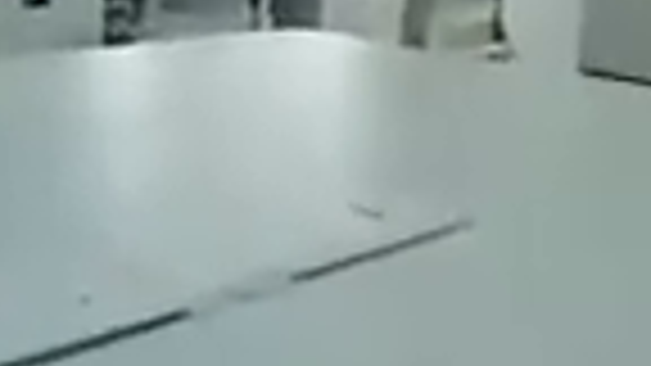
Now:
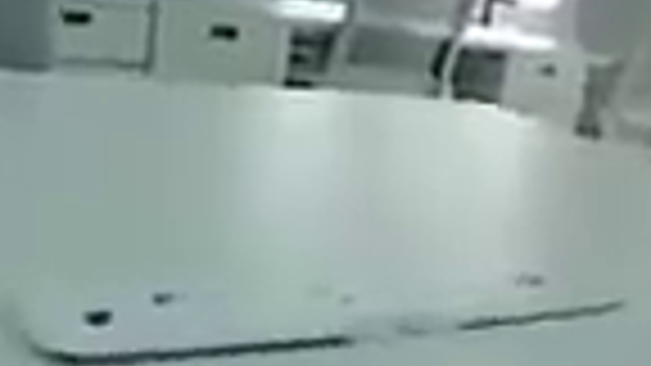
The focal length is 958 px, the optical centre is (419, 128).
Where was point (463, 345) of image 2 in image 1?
[306, 297]
